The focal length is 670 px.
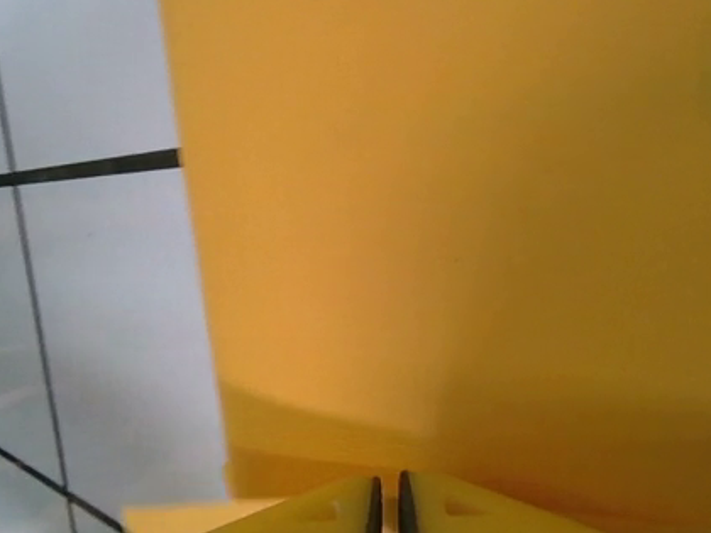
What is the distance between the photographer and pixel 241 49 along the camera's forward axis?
0.12 meters

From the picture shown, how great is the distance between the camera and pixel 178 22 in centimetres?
12.8

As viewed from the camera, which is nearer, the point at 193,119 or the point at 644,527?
the point at 644,527

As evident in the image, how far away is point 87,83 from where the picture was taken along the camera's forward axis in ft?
0.52

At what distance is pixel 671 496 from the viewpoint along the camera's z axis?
77 millimetres

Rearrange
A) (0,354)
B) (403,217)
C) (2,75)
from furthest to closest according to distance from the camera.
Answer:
(0,354), (2,75), (403,217)

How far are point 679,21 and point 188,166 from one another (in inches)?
3.71

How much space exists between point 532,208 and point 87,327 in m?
0.14

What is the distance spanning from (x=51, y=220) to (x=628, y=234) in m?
0.16

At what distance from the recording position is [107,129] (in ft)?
0.51

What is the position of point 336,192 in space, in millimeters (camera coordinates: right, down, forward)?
(-3, -12, 107)

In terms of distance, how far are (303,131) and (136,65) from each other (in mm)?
54

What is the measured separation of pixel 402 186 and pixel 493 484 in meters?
0.04

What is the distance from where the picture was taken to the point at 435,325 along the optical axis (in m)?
0.10

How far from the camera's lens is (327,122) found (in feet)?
0.35

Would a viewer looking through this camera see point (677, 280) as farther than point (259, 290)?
No

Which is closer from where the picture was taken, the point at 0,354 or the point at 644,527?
the point at 644,527

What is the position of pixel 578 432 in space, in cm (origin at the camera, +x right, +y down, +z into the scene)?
(2.8, 2.1, 8.4)

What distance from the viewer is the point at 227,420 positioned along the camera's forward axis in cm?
14.1

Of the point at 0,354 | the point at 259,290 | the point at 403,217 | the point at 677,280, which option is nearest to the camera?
the point at 677,280

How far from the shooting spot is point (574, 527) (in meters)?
0.07

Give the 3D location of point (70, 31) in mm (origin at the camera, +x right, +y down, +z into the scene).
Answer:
(-68, -56, 160)

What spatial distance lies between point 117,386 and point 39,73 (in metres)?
0.08
